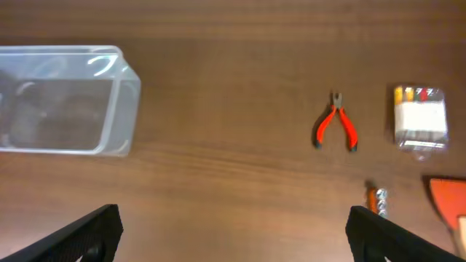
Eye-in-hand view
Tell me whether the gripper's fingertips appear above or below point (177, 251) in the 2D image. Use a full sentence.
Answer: The gripper's fingertips appear above point (177, 251) in the 2D image.
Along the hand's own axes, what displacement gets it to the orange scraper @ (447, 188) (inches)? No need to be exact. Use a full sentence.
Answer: In the gripper's frame, the offset from the fingertips to the orange scraper @ (447, 188) is 13 inches right, 6 inches down and 9 inches forward.
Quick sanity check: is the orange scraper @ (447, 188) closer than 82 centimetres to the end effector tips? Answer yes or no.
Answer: Yes
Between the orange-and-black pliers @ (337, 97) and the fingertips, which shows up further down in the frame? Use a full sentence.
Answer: The fingertips are further down in the frame.
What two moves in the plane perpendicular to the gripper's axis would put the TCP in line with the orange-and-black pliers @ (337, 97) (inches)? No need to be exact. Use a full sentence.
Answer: The sideways and vertical offset from the gripper's axis to the orange-and-black pliers @ (337, 97) is 8 inches right and 2 inches down.
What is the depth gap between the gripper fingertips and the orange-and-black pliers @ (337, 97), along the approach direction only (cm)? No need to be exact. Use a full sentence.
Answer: Ignoring sideways offset, the orange-and-black pliers @ (337, 97) is ahead of the fingertips along the tool axis by 35 centimetres.
